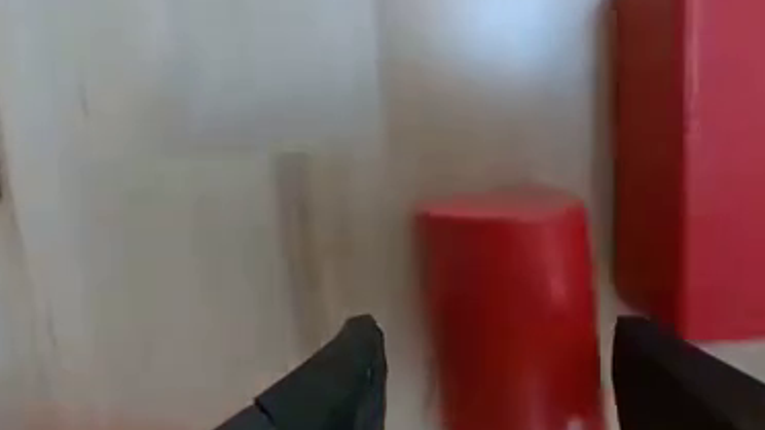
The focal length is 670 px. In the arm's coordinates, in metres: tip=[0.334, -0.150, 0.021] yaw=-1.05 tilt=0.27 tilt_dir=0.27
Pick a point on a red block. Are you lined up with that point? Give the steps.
Red block: pixel (741, 56)
Going straight down, the gripper lands at: (493, 351)
Error right in the image ≈ 0.036 m
Error up in the image ≈ 0.046 m
Image right, in the arm's axes = (cos(yaw), sin(yaw)) = (cos(-1.05), sin(-1.05)) = (0.498, -0.867)
Image up, in the arm's axes = (-sin(yaw), cos(yaw)) = (0.867, 0.498)
Move = error right · image right + error up · image up = 0.036 · (0.498, -0.867) + 0.046 · (0.867, 0.498) = (0.058, -0.008) m
Goal = tip + move = (0.334, -0.150) + (0.058, -0.008) = (0.392, -0.158) m
Distance to move = √(0.058² + (-0.008)²) = 0.059 m
Lined up (within 0.02 m)? 0.059 ≥ 0.02, so no
